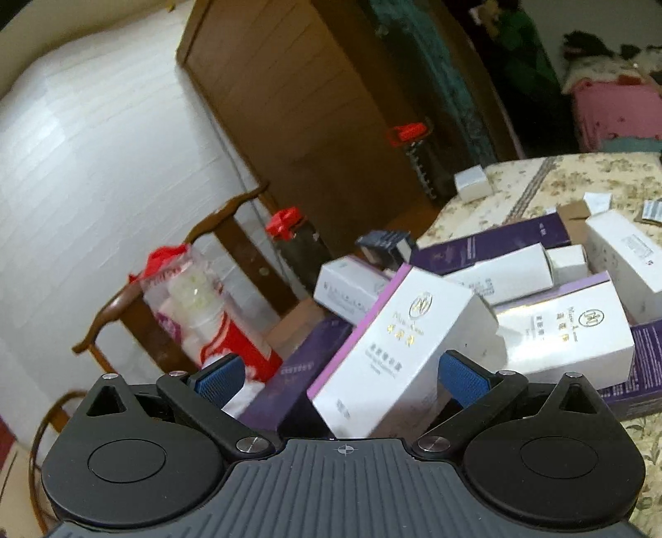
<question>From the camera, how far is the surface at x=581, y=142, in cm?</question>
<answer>128.1 centimetres</answer>
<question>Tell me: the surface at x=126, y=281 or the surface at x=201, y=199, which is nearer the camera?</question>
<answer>The surface at x=126, y=281</answer>
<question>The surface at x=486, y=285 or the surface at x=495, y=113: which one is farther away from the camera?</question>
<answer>The surface at x=495, y=113</answer>
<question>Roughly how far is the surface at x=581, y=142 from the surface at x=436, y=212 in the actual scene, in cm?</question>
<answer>156.2 centimetres</answer>
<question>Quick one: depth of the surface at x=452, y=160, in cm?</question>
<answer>89.2 centimetres</answer>
